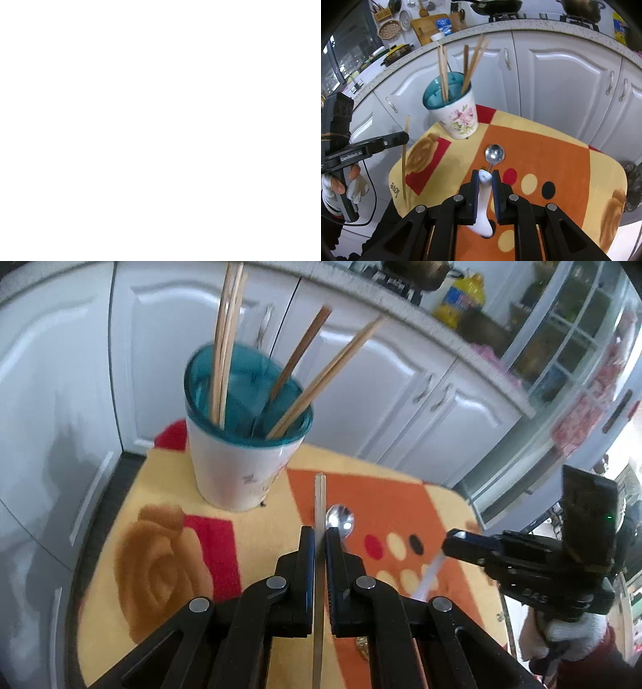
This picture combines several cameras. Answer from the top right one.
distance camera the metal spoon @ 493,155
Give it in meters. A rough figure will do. about 0.24 meters
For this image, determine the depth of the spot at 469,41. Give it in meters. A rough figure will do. about 0.45 meters
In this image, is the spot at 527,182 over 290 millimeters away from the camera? no
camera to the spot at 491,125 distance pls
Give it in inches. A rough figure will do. about 13 inches
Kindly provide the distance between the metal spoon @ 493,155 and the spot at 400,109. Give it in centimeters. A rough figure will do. about 57 centimeters
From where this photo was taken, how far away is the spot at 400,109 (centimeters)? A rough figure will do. about 53 centimeters
